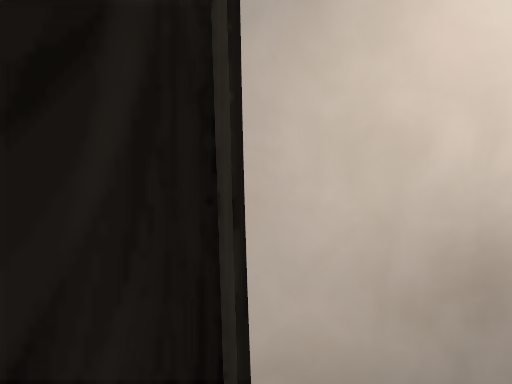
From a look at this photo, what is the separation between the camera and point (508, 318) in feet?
4.905

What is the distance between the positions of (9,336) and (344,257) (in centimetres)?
139.5

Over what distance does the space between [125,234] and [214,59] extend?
1.204 metres

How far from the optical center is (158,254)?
273 mm

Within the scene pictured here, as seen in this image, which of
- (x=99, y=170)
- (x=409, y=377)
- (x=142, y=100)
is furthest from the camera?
(x=409, y=377)

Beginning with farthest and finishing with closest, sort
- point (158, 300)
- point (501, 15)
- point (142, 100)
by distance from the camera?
point (501, 15) → point (158, 300) → point (142, 100)

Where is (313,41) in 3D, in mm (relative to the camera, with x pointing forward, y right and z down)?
(1322, 182, -478)

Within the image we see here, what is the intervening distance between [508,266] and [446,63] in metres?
0.741

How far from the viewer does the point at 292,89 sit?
1.338 meters

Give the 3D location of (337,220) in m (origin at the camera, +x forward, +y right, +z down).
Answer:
(1.407, 0.275, 0.096)

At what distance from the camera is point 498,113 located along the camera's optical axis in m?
1.390

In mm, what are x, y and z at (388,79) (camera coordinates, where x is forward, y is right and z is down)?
(1352, 430, -365)

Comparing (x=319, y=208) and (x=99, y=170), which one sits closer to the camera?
(x=99, y=170)

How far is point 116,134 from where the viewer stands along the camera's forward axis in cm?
18.1

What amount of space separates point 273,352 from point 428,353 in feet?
1.835

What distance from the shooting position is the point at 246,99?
1.334 m

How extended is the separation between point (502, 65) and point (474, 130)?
0.226 metres

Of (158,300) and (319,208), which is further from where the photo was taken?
(319,208)

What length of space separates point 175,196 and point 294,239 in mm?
1074

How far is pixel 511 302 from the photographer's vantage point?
4.879 ft

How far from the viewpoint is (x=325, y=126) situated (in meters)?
1.361

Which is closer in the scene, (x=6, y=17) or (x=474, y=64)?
(x=6, y=17)

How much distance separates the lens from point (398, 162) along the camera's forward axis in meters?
1.392
